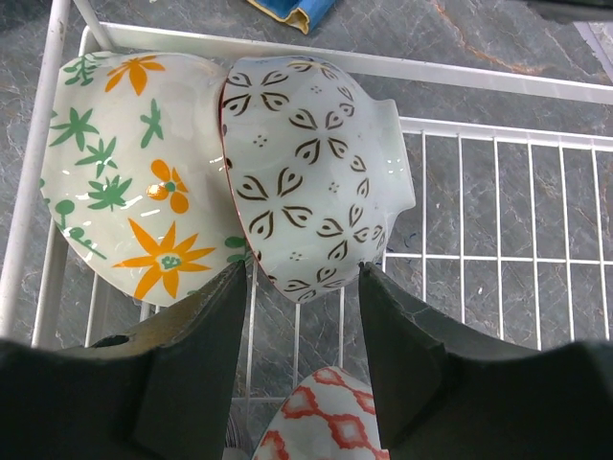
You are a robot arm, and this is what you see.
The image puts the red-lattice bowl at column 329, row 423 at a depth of 0.143 metres.
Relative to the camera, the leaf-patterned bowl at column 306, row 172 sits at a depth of 0.128 metres.
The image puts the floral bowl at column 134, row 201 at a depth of 0.128 metres.
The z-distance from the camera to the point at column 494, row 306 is 0.286 metres.
